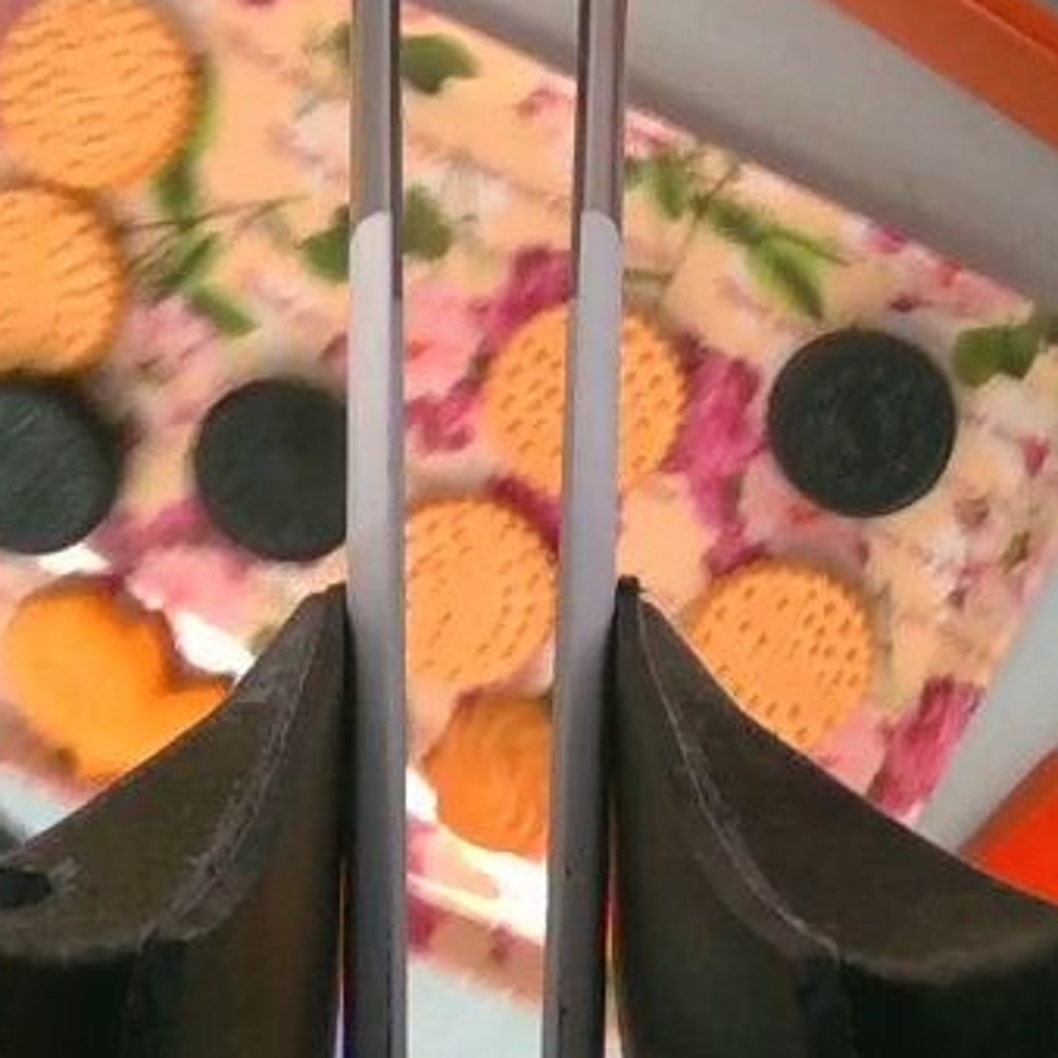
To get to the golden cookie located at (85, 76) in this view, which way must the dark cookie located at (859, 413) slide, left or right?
left

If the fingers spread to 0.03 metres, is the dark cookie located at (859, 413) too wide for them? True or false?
true

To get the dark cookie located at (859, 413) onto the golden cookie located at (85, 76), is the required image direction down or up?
up

